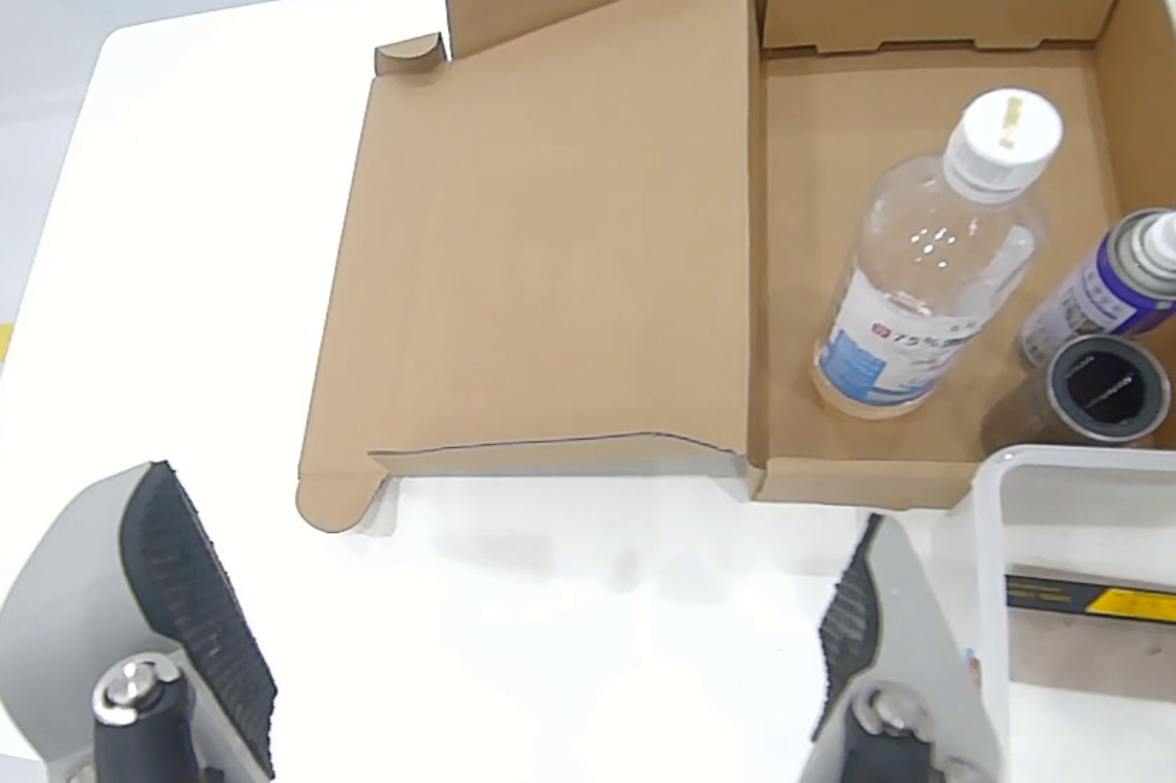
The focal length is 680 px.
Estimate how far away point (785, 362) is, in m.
0.388
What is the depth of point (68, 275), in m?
0.515
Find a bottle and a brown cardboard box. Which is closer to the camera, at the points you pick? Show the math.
Bottle: at (952, 229), depth ~ 23.2 cm
Brown cardboard box: at (605, 219), depth ~ 38.1 cm
Comparison: 23.2 < 38.1
Closer: bottle
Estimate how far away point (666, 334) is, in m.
0.347
